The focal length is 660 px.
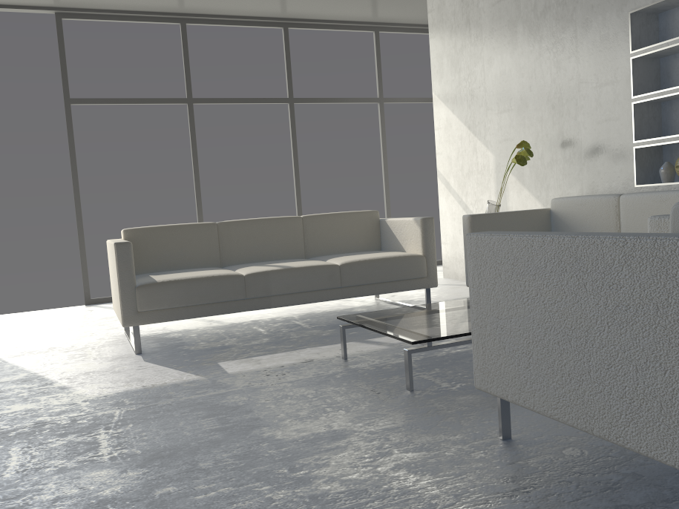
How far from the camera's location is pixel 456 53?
211 inches

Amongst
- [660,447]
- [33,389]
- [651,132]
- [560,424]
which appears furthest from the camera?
[651,132]

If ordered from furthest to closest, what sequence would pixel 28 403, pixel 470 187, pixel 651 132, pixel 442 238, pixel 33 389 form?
pixel 442 238 > pixel 470 187 > pixel 651 132 > pixel 33 389 > pixel 28 403

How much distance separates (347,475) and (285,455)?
9.5 inches

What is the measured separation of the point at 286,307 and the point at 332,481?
311cm

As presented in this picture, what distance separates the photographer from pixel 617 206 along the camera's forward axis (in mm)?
3610

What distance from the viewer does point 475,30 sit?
5.08m

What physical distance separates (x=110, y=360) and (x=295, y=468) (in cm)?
190

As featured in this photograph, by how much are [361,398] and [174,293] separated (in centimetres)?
150

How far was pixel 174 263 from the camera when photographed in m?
4.07

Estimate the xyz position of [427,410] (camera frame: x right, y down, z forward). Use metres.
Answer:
(0.29, 0.52, 2.17)

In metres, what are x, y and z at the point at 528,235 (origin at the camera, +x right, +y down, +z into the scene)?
(0.45, -0.04, 1.56)

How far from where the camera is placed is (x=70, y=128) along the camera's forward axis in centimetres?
562

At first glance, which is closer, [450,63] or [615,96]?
[615,96]

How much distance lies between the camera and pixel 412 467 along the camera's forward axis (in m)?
1.71

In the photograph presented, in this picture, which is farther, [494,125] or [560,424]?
[494,125]

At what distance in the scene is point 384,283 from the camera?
396 centimetres

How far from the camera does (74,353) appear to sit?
3.60 meters

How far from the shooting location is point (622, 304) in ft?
4.27

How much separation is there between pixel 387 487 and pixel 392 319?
129 centimetres

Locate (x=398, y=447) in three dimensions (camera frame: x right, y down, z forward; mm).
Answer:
(166, 548, 1857)

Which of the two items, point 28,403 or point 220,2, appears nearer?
point 28,403

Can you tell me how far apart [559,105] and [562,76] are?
0.18 metres
